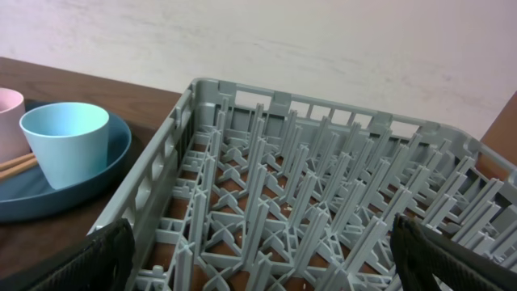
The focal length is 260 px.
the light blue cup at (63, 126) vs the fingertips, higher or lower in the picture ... Higher.
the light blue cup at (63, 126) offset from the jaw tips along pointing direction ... 200 mm.
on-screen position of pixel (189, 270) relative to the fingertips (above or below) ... Below.
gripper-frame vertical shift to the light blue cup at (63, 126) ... 32 mm down.
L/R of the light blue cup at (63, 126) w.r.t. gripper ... Left.
